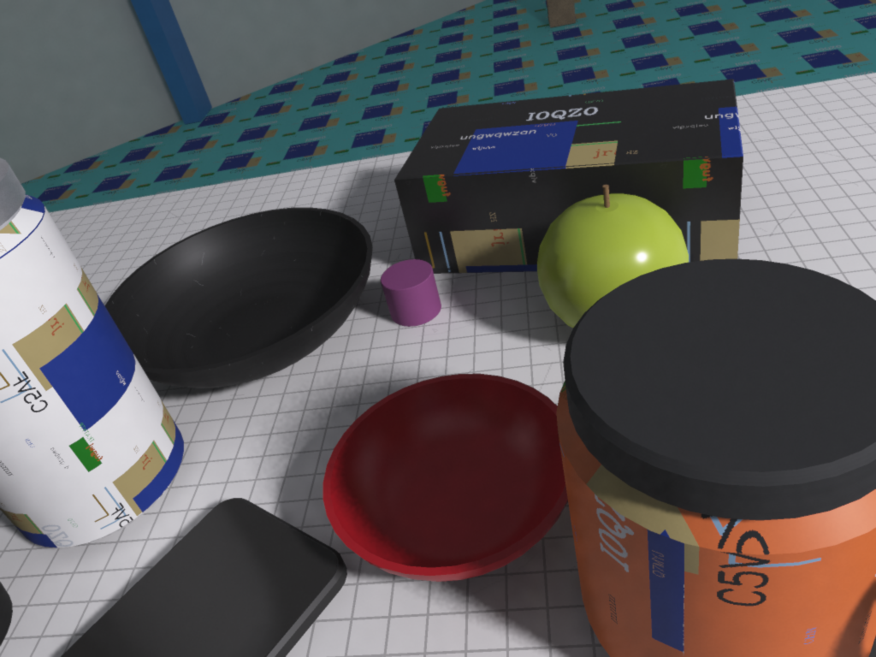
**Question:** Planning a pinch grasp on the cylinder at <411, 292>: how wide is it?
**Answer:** Approx. 27 mm.

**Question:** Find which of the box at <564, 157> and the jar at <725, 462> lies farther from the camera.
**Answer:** The box.

